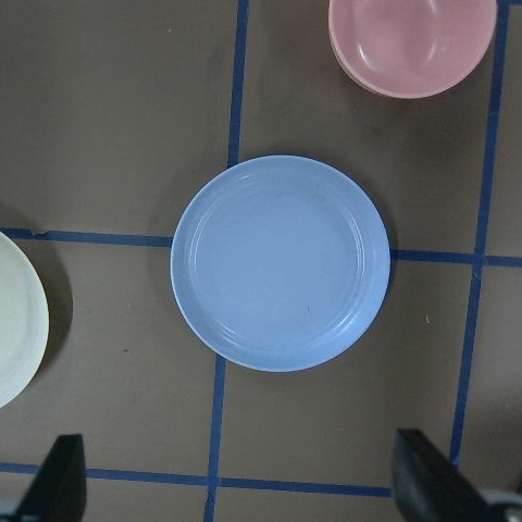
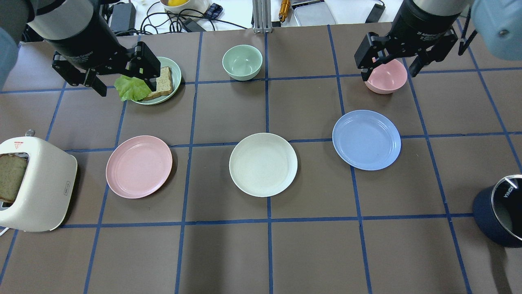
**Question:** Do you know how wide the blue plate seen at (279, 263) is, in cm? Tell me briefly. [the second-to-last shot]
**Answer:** The blue plate seen at (279, 263) has a width of 20.2 centimetres.

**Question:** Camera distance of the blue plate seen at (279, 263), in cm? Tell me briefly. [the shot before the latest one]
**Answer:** The distance from the camera to the blue plate seen at (279, 263) is 48.3 centimetres.

